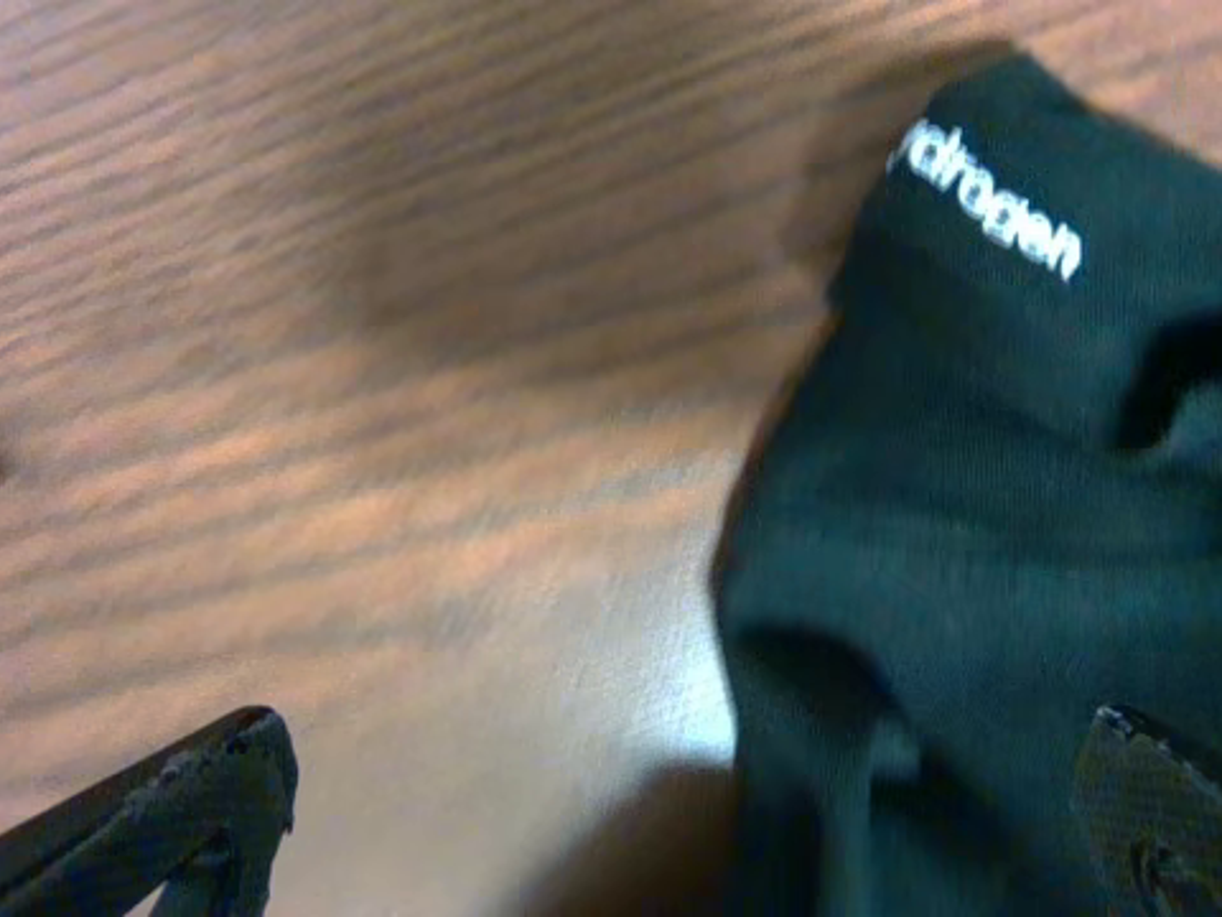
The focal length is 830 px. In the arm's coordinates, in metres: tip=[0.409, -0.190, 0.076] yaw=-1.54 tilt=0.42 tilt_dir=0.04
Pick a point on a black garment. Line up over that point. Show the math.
Black garment: at (1121, 492)
Spot straight below the gripper: (685, 601)
Offset right in the picture ≈ 0.089 m
Offset up in the picture ≈ 0.025 m
Picture right, in the arm's axes = (cos(yaw), sin(yaw)) = (cos(-1.54), sin(-1.54)) = (0.031, -1.000)
Picture up, in the arm's axes = (-sin(yaw), cos(yaw)) = (1.000, 0.031)
Move = offset right × picture right + offset up × picture up = 0.089 × (0.031, -1.000) + 0.025 × (1.000, 0.031) = (0.028, -0.088) m
Goal = tip + move = (0.409, -0.190) + (0.028, -0.088) = (0.437, -0.278) m
Length of the move = √(0.028² + (-0.088)²) = 0.092 m
Lined up before moving (within 0.02 m)? 0.092 ≥ 0.02, so no
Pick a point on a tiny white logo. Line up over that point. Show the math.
Tiny white logo: at (1019, 227)
Spot straight below the gripper: (685, 601)
Offset right in the picture ≈ 0.060 m
Offset up in the picture ≈ 0.075 m
Picture right, in the arm's axes = (cos(yaw), sin(yaw)) = (cos(-1.54), sin(-1.54)) = (0.031, -1.000)
Picture up, in the arm's axes = (-sin(yaw), cos(yaw)) = (1.000, 0.031)
Move = offset right × picture right + offset up × picture up = 0.060 × (0.031, -1.000) + 0.075 × (1.000, 0.031) = (0.077, -0.058) m
Goal = tip + move = (0.409, -0.190) + (0.077, -0.058) = (0.486, -0.248) m
Length of the move = √(0.077² + (-0.058)²) = 0.096 m
Lined up before moving (within 0.02 m)? 0.096 ≥ 0.02, so no
